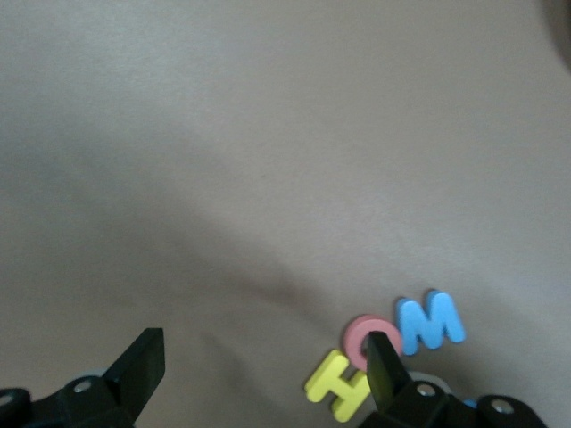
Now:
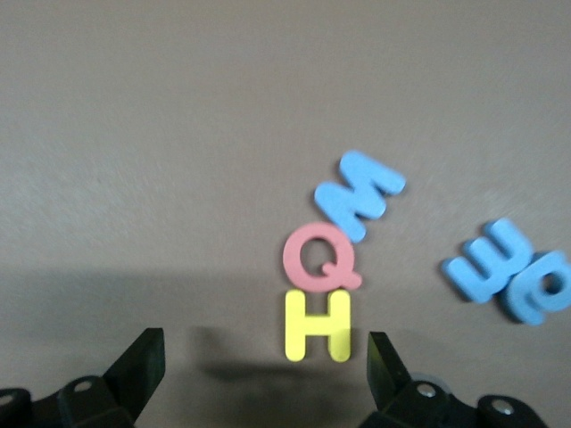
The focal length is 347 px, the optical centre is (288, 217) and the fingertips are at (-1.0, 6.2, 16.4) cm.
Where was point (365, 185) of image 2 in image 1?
[438, 321]
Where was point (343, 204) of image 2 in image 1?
[416, 324]
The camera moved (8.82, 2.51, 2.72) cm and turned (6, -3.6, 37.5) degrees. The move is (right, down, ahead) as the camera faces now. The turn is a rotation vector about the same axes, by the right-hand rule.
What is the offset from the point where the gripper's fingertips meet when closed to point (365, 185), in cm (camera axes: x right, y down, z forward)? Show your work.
Same point in image 1: (438, 321)
Lens distortion: small
With the camera's turn undone = (438, 321) rotated by (-6, 3.6, -37.5) degrees = (513, 235)
Disparity in x = 513 − 365 = 148 px
Pixels from centre = 513 − 288 = 225 px
Depth = (focal length × move right − pixels from centre × move ahead) / disparity = (347 × 8.82 − 225 × 2.72) / 148 = (3060.54 − 612) / 148 = 2448.54 / 148 = 16.5 cm
Right of the camera = (x − centre x) × depth / focal length = (365 − 288) × 16.5 / 347 = 3.7 cm
Down from the camera = (y − centre y) × depth / focal length = (185 − 217) × 16.5 / 347 = -1.5 cm
From the fingertips = (right, down, depth) − fingertips = (3.7, -1.5, 16.5) − (-1.0, 6.2, 16.4) = (4.7, -7.7, 0.1) cm
Between the fingers? no
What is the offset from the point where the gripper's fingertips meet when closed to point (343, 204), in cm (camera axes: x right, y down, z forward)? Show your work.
Same point in image 1: (416, 324)
Lens distortion: small
With the camera's turn undone = (416, 324) rotated by (-6, 3.6, -37.5) degrees = (497, 252)
Disparity in x = 497 − 343 = 154 px
Pixels from centre = 497 − 288 = 209 px
Depth = (focal length × move right − pixels from centre × move ahead) / disparity = (347 × 8.82 − 209 × 2.72) / 154 = (3060.54 − 568.48) / 154 = 2492.06 / 154 = 16.2 cm
Right of the camera = (x − centre x) × depth / focal length = (343 − 288) × 16.2 / 347 = 2.6 cm
Down from the camera = (y − centre y) × depth / focal length = (204 − 217) × 16.2 / 347 = -0.6 cm
From the fingertips = (right, down, depth) − fingertips = (2.6, -0.6, 16.2) − (-1.0, 6.2, 16.4) = (3.6, -6.8, -0.2) cm
Between the fingers? no
